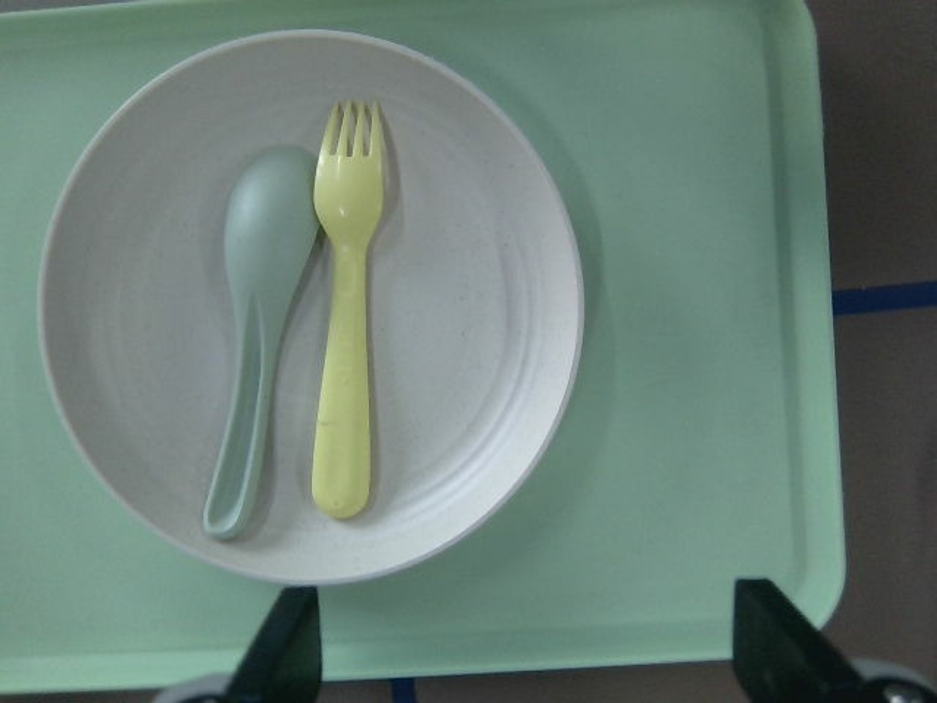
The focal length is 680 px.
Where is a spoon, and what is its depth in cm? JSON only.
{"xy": [271, 226], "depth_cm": 25.4}
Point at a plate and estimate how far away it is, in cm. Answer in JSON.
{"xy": [476, 274], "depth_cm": 26.9}
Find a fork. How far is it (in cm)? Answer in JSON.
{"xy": [349, 172], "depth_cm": 25.4}
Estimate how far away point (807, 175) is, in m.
0.267
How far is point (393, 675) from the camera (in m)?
0.266
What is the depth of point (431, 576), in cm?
27.4
